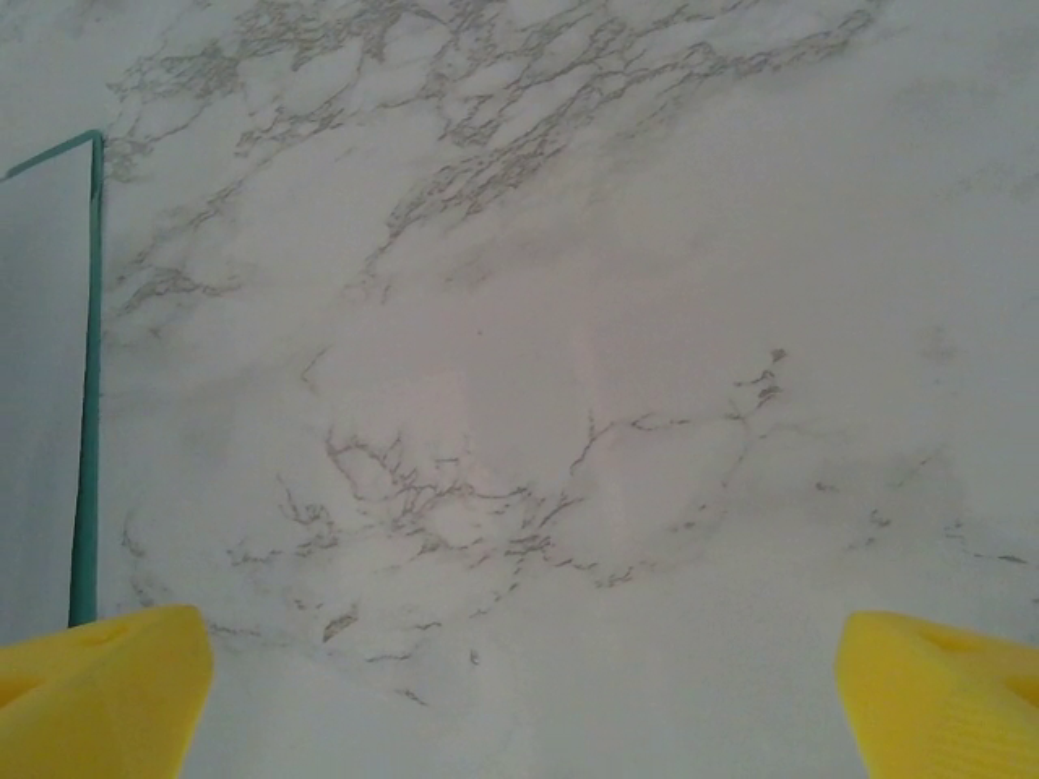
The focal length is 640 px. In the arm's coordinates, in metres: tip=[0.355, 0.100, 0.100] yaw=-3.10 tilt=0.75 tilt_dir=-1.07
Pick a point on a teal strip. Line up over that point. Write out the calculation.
Teal strip: pixel (85, 534)
Going straight down, the gripper lands at: (646, 596)
Offset right in the picture ≈ -0.225 m
Offset up in the picture ≈ 0.015 m
Picture right, in the arm's axes = (cos(yaw), sin(yaw)) = (cos(-3.10), sin(-3.10)) = (-0.999, -0.042)
Picture up, in the arm's axes = (-sin(yaw), cos(yaw)) = (0.042, -0.999)
Move = offset right × picture right + offset up × picture up = -0.225 × (-0.999, -0.042) + 0.015 × (0.042, -0.999) = (0.225, -0.006) m
New position = tip + move = (0.355, 0.100) + (0.225, -0.006) = (0.580, 0.094) m
Distance to move = √(0.225² + (-0.006)²) = 0.225 m
Lined up already (within 0.02 m)? 0.225 ≥ 0.02, so no
